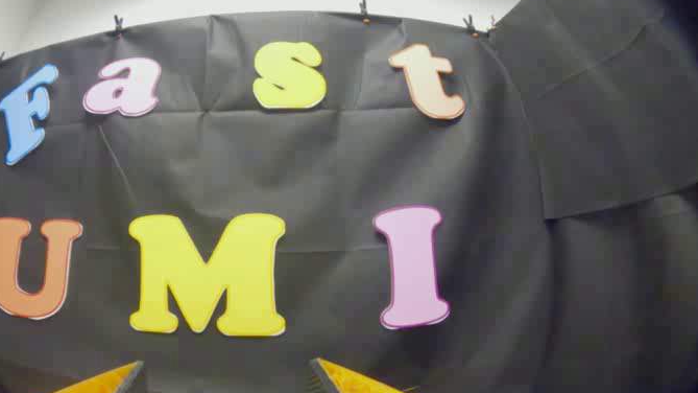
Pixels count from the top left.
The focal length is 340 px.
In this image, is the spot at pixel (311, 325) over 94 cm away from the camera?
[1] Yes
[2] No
[2] No

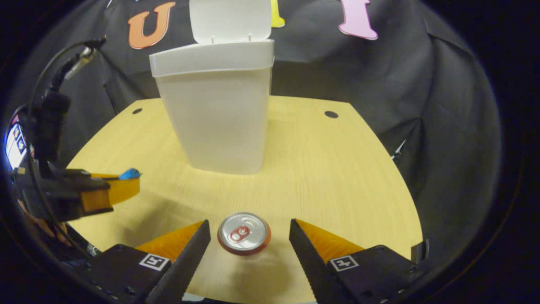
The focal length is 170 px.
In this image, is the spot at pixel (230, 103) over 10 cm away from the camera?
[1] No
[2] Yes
[2] Yes

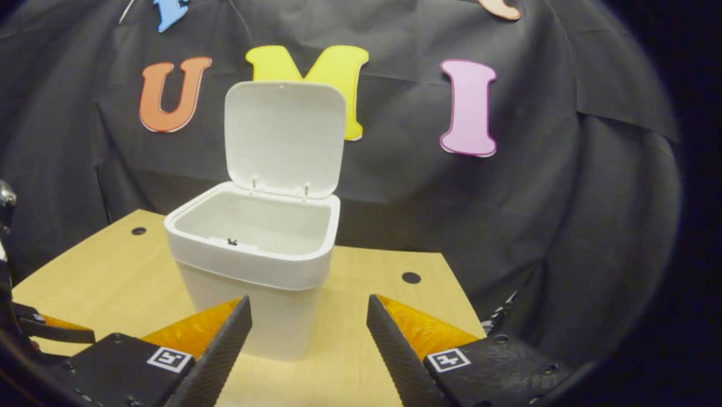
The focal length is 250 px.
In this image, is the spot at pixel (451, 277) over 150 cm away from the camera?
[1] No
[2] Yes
[1] No

